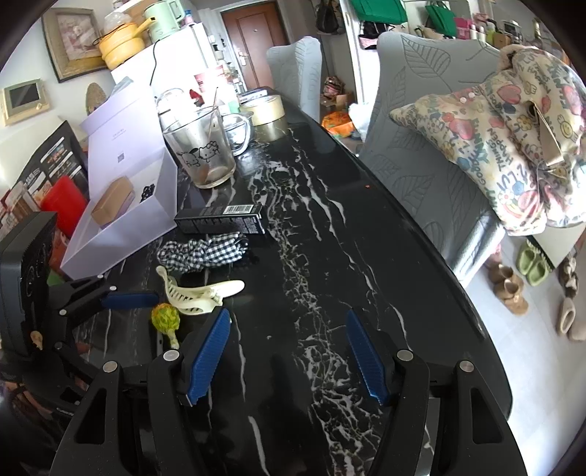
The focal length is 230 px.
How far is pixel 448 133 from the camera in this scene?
7.62 inches

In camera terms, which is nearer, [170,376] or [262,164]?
[170,376]

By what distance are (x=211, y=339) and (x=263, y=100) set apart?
57.2 cm

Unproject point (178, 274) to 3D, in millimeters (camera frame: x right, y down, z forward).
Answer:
(-119, 27, 223)

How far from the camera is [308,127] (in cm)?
39.0

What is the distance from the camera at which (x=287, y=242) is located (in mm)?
216

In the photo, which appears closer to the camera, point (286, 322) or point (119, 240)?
point (286, 322)

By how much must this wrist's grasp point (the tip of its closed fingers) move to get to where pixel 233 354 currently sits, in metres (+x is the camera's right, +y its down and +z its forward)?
(-0.043, 0.044, 0.028)

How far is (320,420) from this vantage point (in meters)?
0.115

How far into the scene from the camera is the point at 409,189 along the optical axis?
14.32 inches

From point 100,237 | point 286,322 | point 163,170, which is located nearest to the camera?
point 286,322

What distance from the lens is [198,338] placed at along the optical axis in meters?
0.085

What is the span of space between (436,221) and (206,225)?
34.1cm

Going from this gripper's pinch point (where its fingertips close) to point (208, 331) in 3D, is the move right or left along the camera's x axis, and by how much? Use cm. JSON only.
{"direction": "left", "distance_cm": 3.6}

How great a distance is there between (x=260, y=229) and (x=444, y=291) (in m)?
0.179

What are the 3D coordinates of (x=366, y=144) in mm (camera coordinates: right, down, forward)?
(191, -256, 484)

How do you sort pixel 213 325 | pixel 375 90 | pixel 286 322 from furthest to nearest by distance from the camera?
1. pixel 375 90
2. pixel 286 322
3. pixel 213 325

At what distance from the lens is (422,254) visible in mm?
174

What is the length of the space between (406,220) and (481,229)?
0.157 meters

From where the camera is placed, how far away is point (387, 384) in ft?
0.201

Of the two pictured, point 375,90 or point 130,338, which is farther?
point 375,90

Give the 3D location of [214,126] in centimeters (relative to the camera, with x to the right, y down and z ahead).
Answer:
(-9.7, -16.3, 25.4)

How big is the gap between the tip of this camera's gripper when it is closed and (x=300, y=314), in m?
0.042

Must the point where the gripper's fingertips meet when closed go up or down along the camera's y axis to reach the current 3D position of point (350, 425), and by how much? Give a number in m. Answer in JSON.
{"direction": "down", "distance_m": 0.076}

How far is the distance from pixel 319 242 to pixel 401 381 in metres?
0.156

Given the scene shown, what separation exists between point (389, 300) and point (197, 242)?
0.182 m

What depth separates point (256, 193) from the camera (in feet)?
0.919
